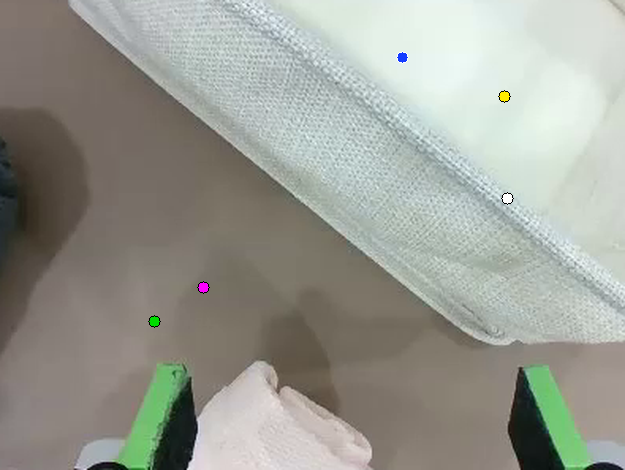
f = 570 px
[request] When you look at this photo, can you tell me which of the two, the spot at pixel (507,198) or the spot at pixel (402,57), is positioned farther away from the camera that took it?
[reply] the spot at pixel (402,57)
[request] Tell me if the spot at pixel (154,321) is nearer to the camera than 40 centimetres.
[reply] yes
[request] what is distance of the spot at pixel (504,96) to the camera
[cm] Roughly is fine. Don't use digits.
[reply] twenty-six centimetres
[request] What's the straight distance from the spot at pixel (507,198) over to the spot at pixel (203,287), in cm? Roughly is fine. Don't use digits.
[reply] fifteen centimetres
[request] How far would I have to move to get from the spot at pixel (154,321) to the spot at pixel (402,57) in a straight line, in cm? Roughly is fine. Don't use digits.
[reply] sixteen centimetres
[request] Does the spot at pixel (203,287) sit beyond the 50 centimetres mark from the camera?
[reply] no
